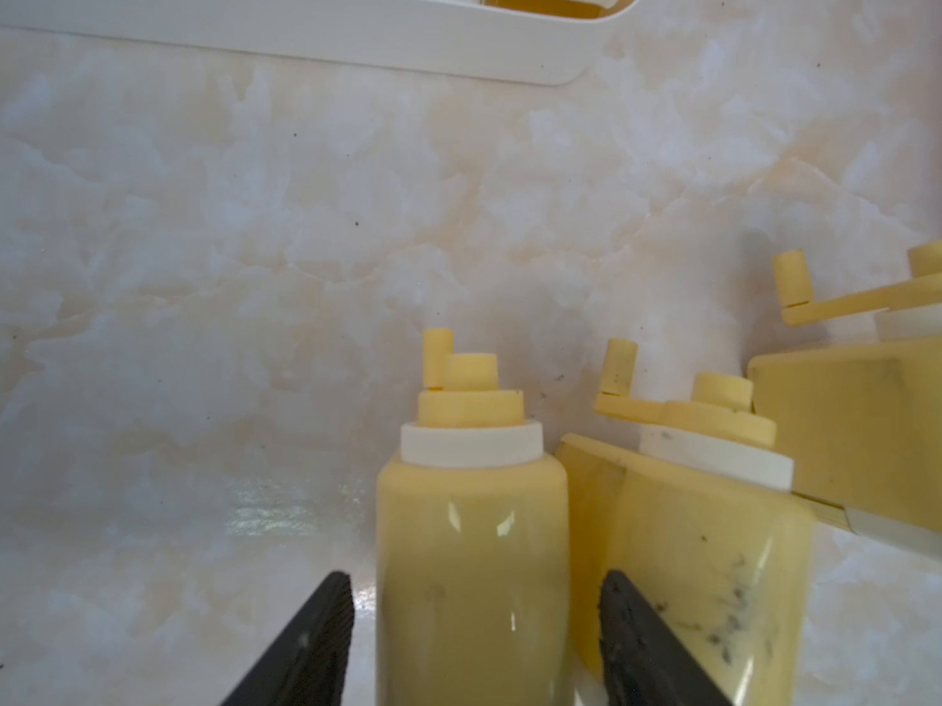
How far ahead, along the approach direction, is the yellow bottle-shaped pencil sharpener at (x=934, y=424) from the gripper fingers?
2.9 centimetres along the approach axis.
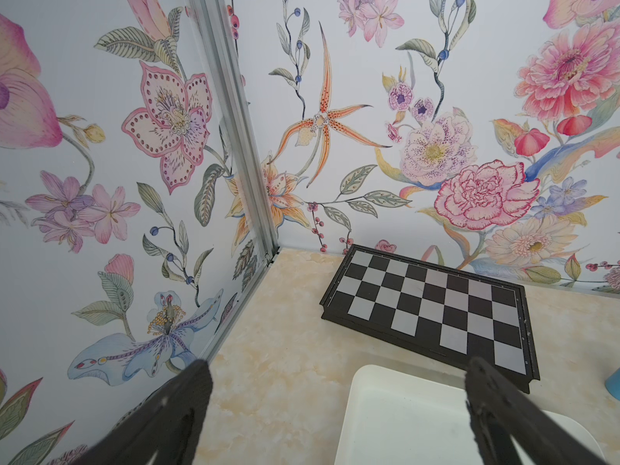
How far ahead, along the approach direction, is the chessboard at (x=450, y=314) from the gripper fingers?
24.6 centimetres along the approach axis.
